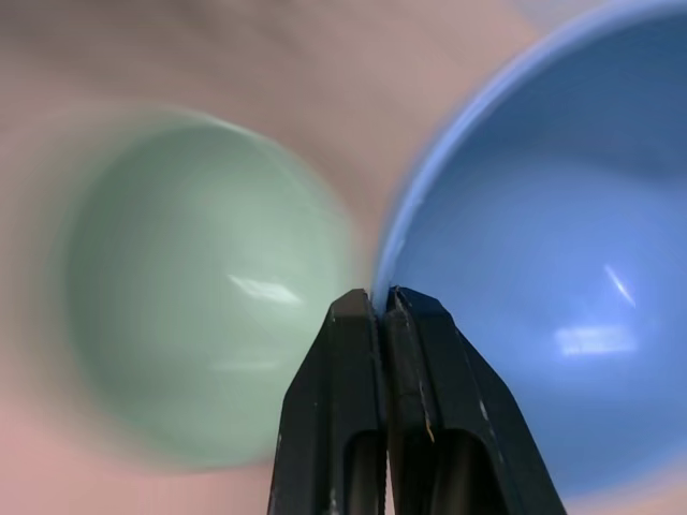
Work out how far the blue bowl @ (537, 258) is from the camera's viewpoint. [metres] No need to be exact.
Roughly 0.13 metres.
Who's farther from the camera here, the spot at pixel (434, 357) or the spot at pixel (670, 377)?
The spot at pixel (670, 377).
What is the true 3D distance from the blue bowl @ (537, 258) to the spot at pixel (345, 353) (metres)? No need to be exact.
Roughly 0.09 metres.
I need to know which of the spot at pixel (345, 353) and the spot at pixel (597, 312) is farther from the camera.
The spot at pixel (597, 312).
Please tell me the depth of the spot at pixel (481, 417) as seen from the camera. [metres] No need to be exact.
Roughly 0.06 metres.
